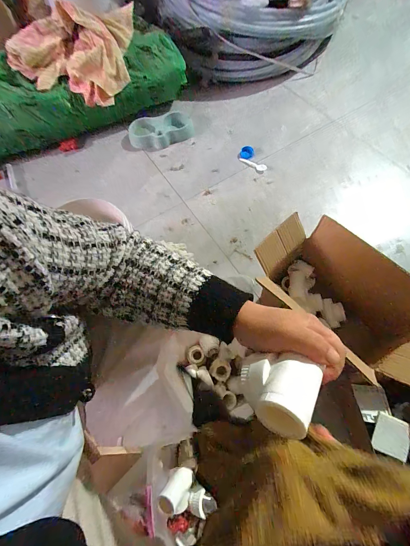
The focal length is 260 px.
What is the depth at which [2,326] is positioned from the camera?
0.581 ft

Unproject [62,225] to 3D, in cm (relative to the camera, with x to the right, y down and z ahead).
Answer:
(-13.9, -4.7, 25.7)

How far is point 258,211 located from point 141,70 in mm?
797

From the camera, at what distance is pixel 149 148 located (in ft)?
4.048

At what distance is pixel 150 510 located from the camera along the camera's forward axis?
19.89 inches

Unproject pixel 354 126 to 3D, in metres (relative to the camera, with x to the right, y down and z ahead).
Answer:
(0.726, -0.717, 1.273)

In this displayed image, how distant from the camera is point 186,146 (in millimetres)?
1178

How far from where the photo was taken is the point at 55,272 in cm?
23.6

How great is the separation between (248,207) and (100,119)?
0.736 meters

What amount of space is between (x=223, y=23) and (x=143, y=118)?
576mm

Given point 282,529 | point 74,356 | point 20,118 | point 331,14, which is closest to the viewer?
point 282,529

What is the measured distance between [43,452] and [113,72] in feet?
4.276

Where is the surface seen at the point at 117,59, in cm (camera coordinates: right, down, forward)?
(-35.0, -85.7, 104.4)

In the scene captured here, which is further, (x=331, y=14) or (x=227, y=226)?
(x=331, y=14)

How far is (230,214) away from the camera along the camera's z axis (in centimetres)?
108.3

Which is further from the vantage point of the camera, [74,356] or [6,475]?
[74,356]

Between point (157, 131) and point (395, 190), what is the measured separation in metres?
1.036

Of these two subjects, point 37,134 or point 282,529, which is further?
point 37,134

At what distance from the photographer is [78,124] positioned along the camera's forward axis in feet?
3.626

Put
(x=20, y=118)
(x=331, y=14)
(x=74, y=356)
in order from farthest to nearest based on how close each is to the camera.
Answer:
1. (x=331, y=14)
2. (x=20, y=118)
3. (x=74, y=356)

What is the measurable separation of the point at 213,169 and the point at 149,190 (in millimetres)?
280

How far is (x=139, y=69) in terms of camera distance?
44.08 inches

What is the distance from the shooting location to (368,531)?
0.566ft
